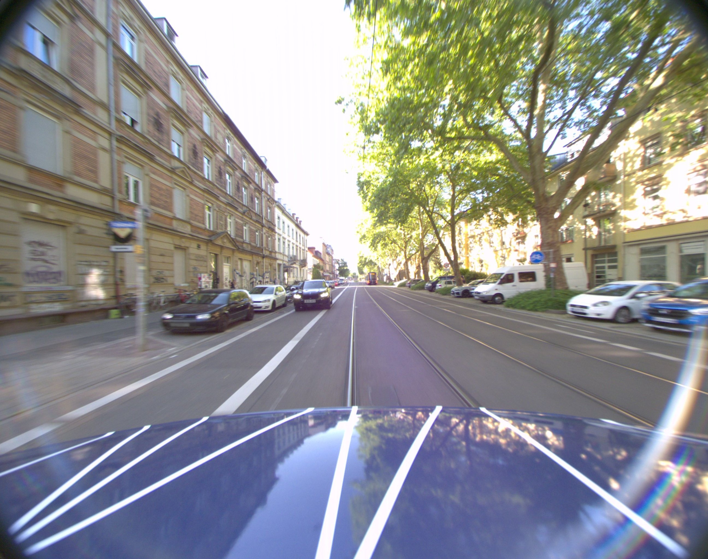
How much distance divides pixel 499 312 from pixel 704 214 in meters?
14.3

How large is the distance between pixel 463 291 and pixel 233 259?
20.2 m

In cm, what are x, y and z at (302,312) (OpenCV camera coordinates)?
(-301, 169, 1411)

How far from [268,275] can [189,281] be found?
14349mm

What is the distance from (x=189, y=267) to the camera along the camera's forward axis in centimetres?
1615

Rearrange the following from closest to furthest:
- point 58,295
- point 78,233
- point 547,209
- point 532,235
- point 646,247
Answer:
1. point 58,295
2. point 78,233
3. point 547,209
4. point 646,247
5. point 532,235

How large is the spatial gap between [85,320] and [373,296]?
20.0 meters

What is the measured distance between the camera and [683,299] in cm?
747

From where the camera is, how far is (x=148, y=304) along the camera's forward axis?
12730 mm

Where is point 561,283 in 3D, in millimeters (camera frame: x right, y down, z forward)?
(10589, 61, 12792)

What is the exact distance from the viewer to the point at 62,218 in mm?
9016

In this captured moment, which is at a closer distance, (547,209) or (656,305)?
(656,305)

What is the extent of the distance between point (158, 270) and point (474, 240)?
44.6m

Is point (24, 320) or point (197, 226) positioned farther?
point (197, 226)

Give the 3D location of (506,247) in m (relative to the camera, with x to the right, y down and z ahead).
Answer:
(21.22, -4.81, 35.04)

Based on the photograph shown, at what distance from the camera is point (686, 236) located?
51.8 feet

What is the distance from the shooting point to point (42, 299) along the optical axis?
8479mm

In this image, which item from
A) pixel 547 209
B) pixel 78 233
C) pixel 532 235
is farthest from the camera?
pixel 532 235

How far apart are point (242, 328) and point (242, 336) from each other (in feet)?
5.61

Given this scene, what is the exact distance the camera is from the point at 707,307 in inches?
269

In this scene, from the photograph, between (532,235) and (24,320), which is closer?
(24,320)

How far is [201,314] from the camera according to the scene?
25.7 ft

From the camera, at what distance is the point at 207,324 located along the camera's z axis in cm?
768
